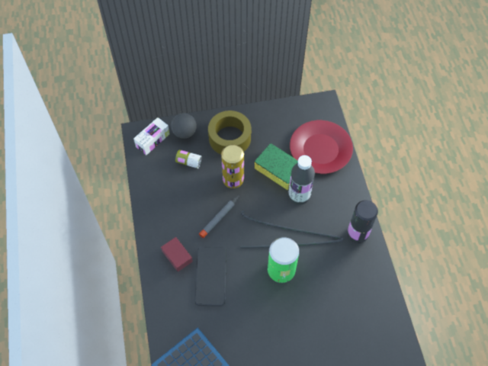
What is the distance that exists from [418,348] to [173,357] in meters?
0.551

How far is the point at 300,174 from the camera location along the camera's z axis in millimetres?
1522

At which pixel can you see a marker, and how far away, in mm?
(218, 217), 1600 mm

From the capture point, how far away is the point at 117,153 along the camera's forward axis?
9.198ft

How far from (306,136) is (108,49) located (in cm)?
166.5

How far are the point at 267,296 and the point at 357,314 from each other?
0.214m

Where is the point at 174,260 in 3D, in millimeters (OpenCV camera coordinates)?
(-164, 184, 1532)

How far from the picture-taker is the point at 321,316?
58.80 inches

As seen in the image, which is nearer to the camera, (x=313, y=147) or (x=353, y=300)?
(x=353, y=300)

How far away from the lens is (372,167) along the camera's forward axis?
2773 mm

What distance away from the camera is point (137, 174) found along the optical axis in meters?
1.677

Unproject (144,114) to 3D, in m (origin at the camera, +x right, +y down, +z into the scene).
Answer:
(-0.352, -0.241, 2.283)

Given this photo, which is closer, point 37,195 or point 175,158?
point 37,195

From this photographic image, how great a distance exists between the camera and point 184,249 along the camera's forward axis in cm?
154.6

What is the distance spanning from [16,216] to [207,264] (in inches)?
19.79

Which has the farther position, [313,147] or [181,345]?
[313,147]

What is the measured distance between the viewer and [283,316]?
1.494 metres

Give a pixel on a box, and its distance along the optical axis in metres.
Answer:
[152, 136], 1.684 metres

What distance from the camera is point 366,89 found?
297.5 centimetres
